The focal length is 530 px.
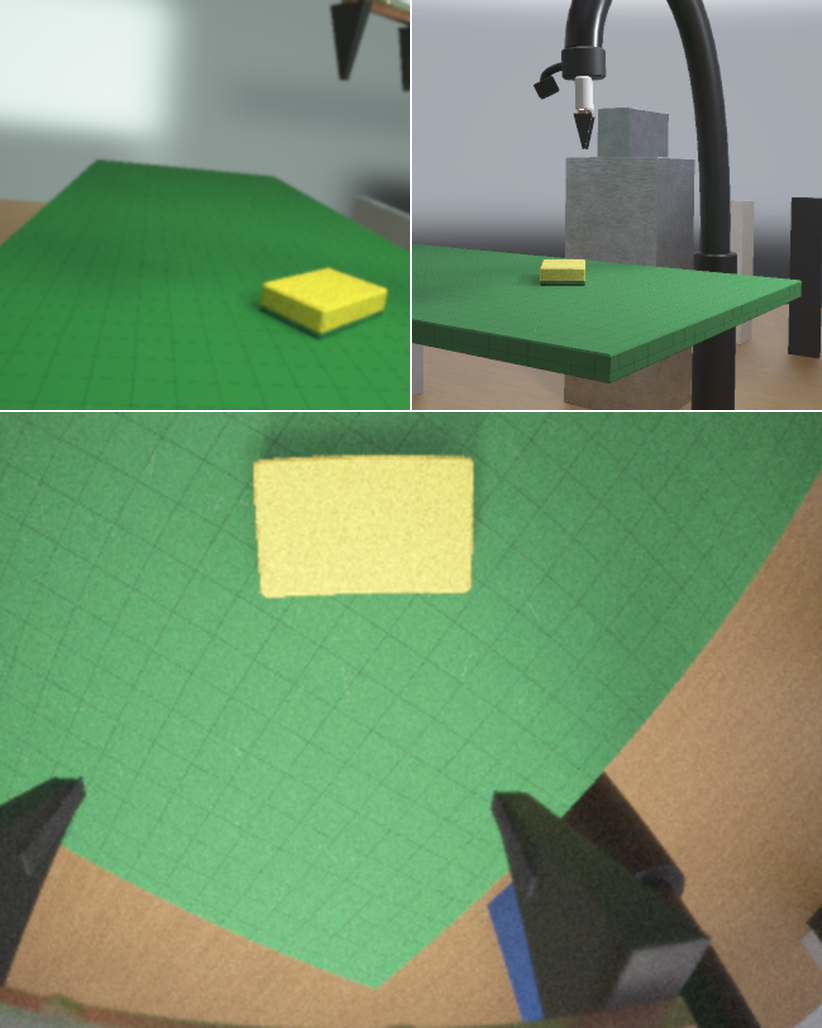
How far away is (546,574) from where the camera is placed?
315mm

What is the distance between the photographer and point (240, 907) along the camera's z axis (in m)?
0.396

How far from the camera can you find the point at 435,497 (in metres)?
0.259

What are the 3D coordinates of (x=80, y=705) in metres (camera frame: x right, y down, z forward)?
(-0.218, -0.011, 0.305)

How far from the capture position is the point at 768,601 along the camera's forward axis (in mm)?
1313

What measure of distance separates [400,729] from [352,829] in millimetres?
85

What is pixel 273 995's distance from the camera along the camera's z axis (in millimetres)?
1724

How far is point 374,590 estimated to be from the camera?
27.6 cm

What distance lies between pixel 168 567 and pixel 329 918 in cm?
29.5

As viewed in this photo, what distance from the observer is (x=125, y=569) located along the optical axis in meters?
0.275

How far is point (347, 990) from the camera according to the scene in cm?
175.2

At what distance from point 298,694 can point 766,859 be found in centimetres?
220.5

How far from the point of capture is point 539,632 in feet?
1.085

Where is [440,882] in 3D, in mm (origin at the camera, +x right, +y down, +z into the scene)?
(25, 128, 410)

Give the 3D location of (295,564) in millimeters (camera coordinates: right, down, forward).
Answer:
(-58, -81, 264)
